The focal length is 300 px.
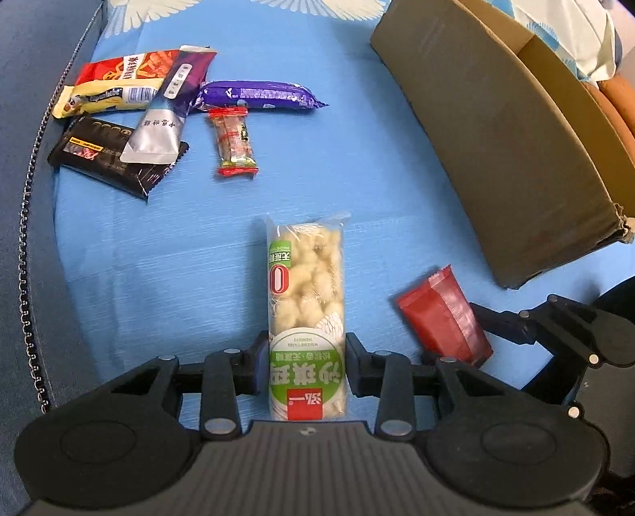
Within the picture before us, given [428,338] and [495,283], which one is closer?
[428,338]

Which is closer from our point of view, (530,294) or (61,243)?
(61,243)

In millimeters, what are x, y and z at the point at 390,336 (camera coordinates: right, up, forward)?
(49, -52, 191)

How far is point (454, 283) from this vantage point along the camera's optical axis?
0.200 meters

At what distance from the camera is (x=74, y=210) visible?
0.163m

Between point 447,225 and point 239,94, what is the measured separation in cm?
20.4

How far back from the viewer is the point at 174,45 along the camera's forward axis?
0.243 m

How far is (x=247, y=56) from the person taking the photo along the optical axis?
10.15 inches

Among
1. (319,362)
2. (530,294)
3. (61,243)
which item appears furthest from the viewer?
(530,294)

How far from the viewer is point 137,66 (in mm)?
209

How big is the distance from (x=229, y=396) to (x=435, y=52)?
0.323m

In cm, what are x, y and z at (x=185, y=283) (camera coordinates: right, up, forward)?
(-8.0, -1.5, 16.8)

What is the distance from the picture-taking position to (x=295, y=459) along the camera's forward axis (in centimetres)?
5.0

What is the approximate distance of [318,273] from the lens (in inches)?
5.90

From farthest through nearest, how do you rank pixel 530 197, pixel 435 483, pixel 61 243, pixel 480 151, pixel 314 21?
1. pixel 314 21
2. pixel 480 151
3. pixel 530 197
4. pixel 61 243
5. pixel 435 483

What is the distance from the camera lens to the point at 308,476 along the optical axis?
0.045m

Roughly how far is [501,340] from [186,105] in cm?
32.3

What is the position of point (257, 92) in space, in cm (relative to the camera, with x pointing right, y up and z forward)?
(-4.8, 13.4, 21.3)

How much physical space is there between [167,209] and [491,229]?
25.8 centimetres

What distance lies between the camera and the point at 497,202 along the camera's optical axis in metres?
0.217

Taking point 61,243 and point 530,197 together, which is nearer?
point 61,243

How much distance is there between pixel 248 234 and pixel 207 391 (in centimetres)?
13.0

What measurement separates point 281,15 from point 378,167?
0.925 feet
